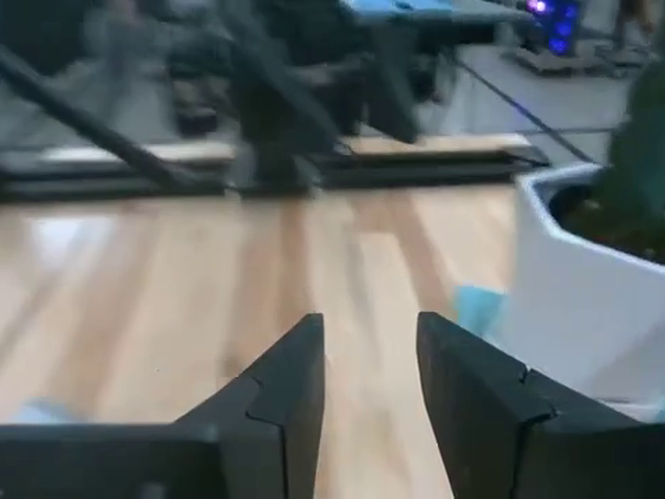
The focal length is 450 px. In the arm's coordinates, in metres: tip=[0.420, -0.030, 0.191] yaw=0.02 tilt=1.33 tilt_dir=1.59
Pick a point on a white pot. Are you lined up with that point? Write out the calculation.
White pot: pixel (611, 319)
Where the gripper would land, going straight down: below the picture
Offset right in the picture ≈ 0.153 m
Offset up in the picture ≈ 0.109 m
Picture right, in the arm's axes = (cos(yaw), sin(yaw)) = (cos(0.02), sin(0.02)) = (1.000, 0.020)
Picture up, in the arm's axes = (-sin(yaw), cos(yaw)) = (-0.020, 1.000)
Move = offset right × picture right + offset up × picture up = 0.153 × (1.000, 0.020) + 0.109 × (-0.020, 1.000) = (0.151, 0.112) m
New position = tip + move = (0.420, -0.030) + (0.151, 0.112) = (0.571, 0.082) m
Length of the move = √(0.151² + 0.112²) = 0.188 m
Lined up (within 0.02 m)? 0.188 ≥ 0.02, so no
